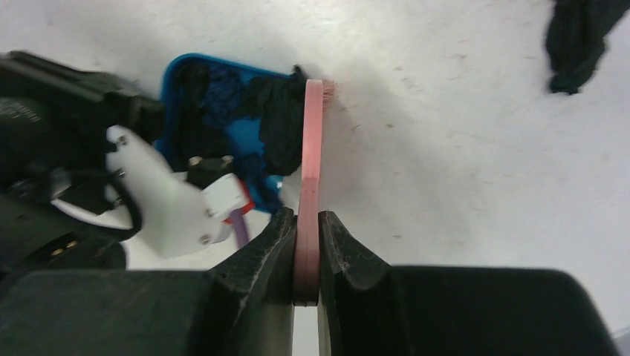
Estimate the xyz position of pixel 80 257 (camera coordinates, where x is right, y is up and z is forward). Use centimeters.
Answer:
(-8.4, -2.9, 11.6)

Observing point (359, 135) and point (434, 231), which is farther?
point (434, 231)

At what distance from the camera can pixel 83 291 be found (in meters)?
0.031

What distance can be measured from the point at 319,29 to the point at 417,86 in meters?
0.089

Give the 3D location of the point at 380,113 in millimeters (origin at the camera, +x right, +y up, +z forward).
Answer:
(56, 53, 267)

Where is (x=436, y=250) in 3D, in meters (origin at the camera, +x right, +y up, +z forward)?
(0.118, -0.069, 0.305)

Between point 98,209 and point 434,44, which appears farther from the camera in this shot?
point 434,44

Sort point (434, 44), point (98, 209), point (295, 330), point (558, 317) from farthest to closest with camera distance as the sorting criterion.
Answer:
point (295, 330) → point (434, 44) → point (98, 209) → point (558, 317)

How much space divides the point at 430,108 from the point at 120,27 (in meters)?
0.263

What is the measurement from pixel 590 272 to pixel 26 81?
0.453 meters

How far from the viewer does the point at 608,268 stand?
0.295 metres

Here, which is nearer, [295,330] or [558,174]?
[558,174]

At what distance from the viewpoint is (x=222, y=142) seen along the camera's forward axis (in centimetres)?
27.8

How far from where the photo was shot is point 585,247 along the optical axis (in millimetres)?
289

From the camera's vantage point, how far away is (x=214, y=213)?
159 millimetres

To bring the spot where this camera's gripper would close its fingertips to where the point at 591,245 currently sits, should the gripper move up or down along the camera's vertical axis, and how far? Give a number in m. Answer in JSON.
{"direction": "down", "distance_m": 0.043}

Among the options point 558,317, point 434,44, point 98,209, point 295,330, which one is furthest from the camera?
point 295,330

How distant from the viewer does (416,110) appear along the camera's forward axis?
0.862 ft

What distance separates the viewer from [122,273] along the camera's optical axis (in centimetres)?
3.3

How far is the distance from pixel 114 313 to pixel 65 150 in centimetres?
17.2

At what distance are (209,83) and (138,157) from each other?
0.118 meters

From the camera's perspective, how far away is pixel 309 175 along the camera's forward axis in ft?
0.443

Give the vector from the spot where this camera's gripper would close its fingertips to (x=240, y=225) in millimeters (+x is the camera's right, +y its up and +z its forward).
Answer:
(-33, -6, 12)

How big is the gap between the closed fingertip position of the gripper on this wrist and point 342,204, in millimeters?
152

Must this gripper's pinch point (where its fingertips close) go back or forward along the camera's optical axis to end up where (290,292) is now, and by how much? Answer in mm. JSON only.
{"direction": "back", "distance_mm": 44}

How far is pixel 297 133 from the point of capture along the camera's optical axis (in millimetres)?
264

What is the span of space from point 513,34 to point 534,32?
0.047 ft
